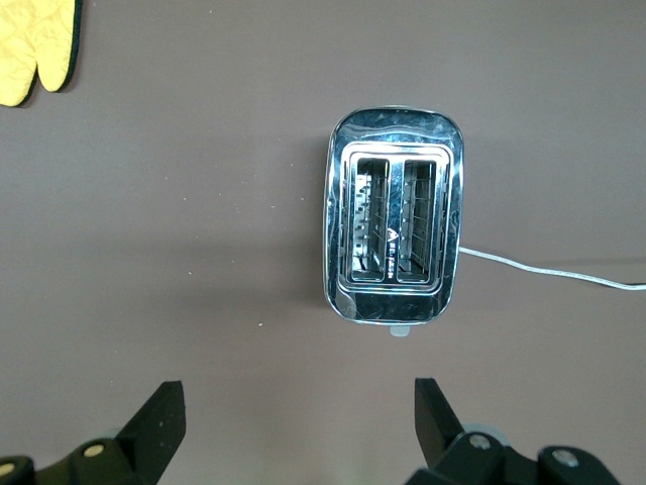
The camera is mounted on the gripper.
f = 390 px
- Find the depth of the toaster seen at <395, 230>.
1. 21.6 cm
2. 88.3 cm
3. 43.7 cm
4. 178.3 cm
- 3. 43.7 cm
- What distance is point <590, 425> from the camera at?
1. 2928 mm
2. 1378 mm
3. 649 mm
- 3. 649 mm
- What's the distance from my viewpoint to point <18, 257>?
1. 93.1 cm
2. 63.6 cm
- 2. 63.6 cm
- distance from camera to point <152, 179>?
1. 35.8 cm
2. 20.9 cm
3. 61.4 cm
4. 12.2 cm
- 3. 61.4 cm
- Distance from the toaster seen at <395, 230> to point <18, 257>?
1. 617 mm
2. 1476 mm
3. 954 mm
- 1. 617 mm
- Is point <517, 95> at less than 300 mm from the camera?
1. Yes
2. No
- 2. No
